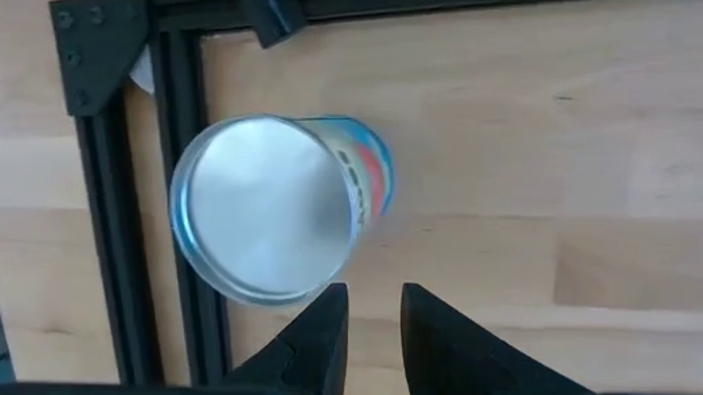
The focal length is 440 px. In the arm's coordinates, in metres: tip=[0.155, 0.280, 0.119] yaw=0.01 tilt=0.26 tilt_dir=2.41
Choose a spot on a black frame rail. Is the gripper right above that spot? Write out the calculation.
Black frame rail: at (206, 317)
Going straight down, the gripper lands at: (398, 219)
Offset right in the picture ≈ -0.116 m
Offset up in the picture ≈ -0.066 m
Picture right, in the arm's axes = (cos(yaw), sin(yaw)) = (cos(0.01), sin(0.01)) = (1.000, 0.010)
Picture up, in the arm's axes = (-sin(yaw), cos(yaw)) = (-0.010, 1.000)
Move = offset right × picture right + offset up × picture up = -0.116 × (1.000, 0.010) + (-0.066) × (-0.010, 1.000) = (-0.115, -0.067) m
New position = tip + move = (0.155, 0.280) + (-0.115, -0.067) = (0.040, 0.213) m
Distance to move = √((-0.115)² + (-0.067)²) = 0.133 m
Lined up (within 0.02 m)? 0.133 ≥ 0.02, so no
